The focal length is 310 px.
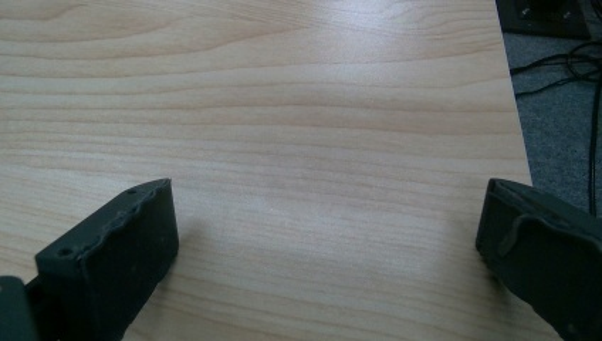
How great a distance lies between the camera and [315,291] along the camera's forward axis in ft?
0.299

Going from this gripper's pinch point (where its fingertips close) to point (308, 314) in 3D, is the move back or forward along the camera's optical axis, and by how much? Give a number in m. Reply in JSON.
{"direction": "back", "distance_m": 0.024}

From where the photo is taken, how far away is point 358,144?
0.114 metres

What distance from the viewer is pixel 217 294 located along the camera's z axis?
0.298 ft

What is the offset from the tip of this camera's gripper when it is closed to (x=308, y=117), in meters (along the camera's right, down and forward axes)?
(-0.006, -0.027, 0.007)

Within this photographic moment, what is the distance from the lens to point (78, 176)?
4.26 inches

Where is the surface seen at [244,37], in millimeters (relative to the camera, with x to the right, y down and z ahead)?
(-25, -60, 139)

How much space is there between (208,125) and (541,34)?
1.666 meters

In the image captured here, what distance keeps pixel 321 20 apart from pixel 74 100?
0.365 feet

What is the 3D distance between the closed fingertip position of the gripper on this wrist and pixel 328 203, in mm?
10

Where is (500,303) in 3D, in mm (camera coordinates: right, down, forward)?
(58, 39, 89)

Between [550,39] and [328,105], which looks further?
[550,39]

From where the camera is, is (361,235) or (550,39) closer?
(361,235)

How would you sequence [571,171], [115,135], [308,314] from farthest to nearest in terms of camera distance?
[571,171] → [115,135] → [308,314]

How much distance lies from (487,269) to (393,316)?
3.3cm

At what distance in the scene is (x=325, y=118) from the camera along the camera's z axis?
0.119 m

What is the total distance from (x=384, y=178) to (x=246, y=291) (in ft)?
0.191

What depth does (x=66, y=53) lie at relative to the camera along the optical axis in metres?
0.135

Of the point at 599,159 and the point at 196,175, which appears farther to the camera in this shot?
the point at 599,159

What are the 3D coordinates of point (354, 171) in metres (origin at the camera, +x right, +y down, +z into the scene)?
(0.019, 0.000, 0.109)

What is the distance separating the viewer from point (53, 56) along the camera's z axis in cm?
13.5

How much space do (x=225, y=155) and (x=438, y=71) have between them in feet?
0.309

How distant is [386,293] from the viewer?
9.1cm

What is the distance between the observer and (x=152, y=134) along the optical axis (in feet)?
0.381

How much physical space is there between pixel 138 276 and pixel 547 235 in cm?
8.8

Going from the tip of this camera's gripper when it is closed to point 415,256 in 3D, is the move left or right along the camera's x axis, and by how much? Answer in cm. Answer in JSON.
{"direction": "right", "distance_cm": 2.7}

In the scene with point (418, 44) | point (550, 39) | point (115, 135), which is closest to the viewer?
point (115, 135)
